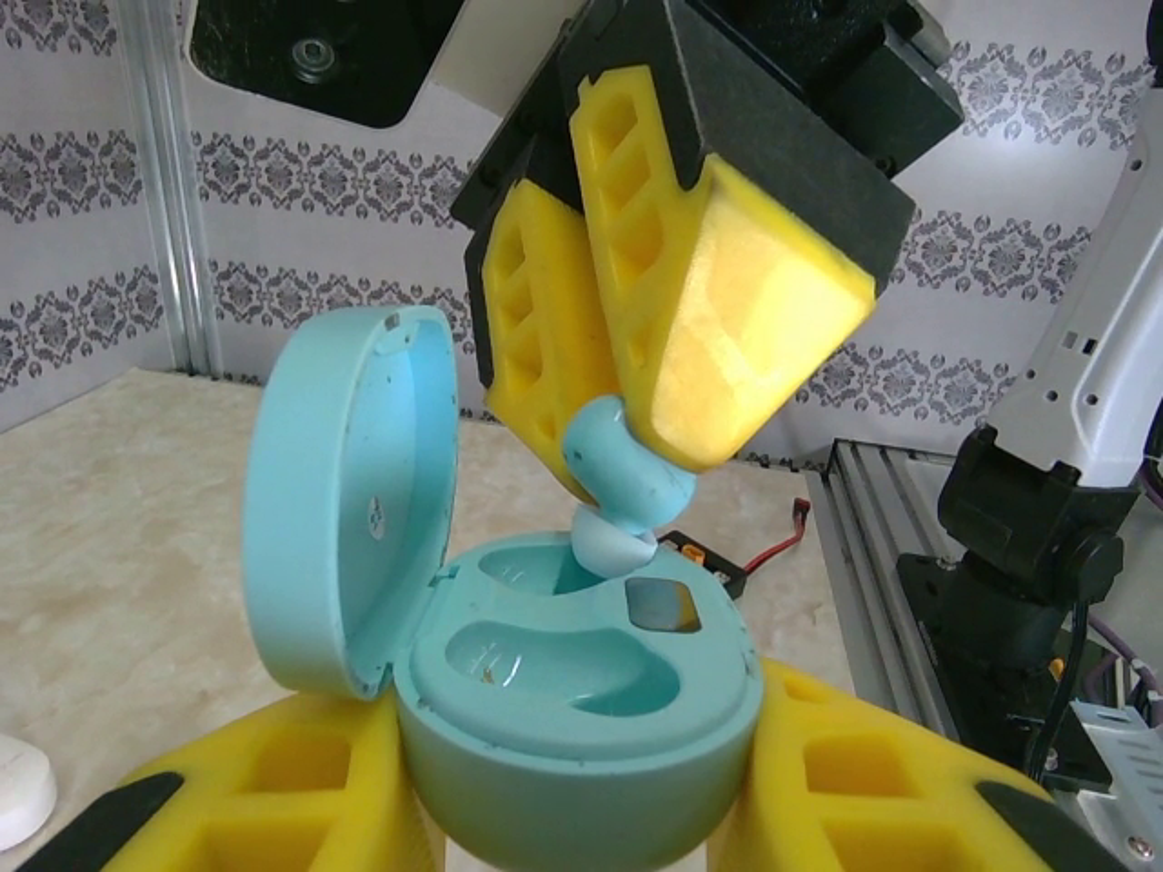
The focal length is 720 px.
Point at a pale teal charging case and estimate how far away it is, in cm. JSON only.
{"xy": [578, 736], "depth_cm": 6.2}
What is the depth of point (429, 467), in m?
0.10
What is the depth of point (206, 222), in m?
0.77
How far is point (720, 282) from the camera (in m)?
0.09
